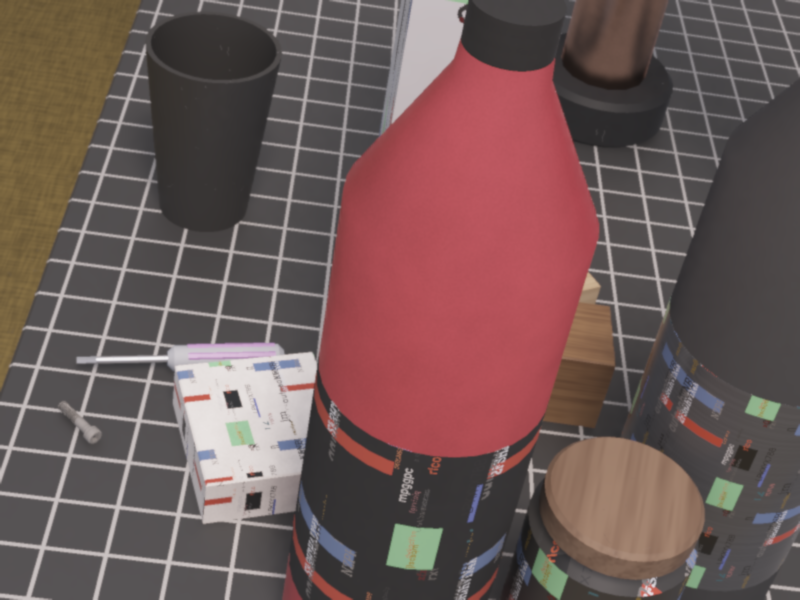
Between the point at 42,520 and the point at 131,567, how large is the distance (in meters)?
0.049

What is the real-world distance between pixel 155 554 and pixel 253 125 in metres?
0.254

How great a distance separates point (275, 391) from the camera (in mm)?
682

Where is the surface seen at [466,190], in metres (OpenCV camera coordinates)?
(0.021, -0.034, 0.433)

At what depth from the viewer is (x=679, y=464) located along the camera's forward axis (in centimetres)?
57.7

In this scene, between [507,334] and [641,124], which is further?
[641,124]

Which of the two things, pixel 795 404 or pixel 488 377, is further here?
pixel 795 404

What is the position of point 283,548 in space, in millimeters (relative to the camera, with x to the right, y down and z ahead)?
(-54, 115, 645)

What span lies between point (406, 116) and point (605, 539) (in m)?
0.187

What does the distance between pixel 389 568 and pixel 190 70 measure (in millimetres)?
377

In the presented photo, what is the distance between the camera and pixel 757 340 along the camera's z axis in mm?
524

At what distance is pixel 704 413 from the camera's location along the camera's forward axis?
556 mm

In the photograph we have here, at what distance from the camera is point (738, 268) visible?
1.694 feet

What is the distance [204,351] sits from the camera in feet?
2.352

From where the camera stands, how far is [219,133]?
759 mm

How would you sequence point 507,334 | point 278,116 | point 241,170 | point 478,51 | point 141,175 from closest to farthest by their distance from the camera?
point 478,51 < point 507,334 < point 241,170 < point 141,175 < point 278,116

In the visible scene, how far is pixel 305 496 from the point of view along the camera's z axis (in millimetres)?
548

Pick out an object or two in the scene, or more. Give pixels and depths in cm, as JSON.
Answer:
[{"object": "bottle", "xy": [444, 324], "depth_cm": 45.0}, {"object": "screwdriver", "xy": [195, 354], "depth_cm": 71.4}]
